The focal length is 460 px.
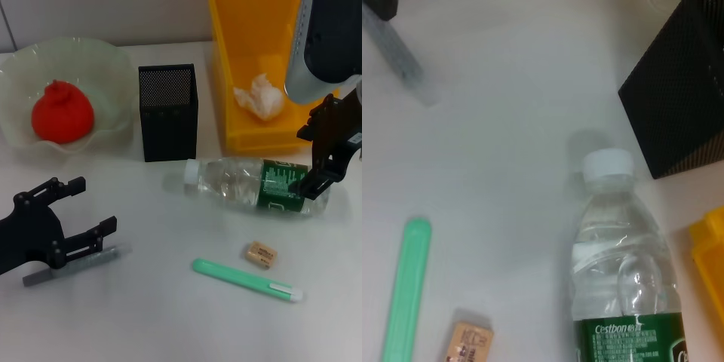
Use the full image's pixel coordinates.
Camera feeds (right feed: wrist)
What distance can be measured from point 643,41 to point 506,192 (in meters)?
0.161

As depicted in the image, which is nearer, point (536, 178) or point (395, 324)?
point (395, 324)

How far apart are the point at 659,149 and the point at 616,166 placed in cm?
4.3

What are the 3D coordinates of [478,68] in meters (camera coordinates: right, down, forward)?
(-0.044, -0.078, 0.317)

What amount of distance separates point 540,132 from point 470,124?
4.8 cm

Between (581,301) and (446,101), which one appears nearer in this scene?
(581,301)

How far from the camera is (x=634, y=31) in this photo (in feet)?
1.148

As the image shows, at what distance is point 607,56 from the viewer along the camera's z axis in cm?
33.9

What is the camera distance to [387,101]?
298mm

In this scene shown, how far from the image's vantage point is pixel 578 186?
304 millimetres

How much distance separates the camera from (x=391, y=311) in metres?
0.261

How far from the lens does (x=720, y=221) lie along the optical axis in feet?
0.795

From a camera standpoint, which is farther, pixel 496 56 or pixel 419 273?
pixel 496 56

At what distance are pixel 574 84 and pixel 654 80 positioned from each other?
64 mm

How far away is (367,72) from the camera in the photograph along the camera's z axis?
30.2cm

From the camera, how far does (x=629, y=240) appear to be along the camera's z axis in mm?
250

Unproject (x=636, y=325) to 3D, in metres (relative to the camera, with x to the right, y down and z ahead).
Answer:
(0.046, 0.071, 0.224)

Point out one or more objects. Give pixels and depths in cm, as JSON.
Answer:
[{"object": "eraser", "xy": [468, 344], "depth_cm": 25.5}, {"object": "art knife", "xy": [406, 286], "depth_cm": 26.5}, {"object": "bottle", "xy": [628, 279], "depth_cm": 23.7}]
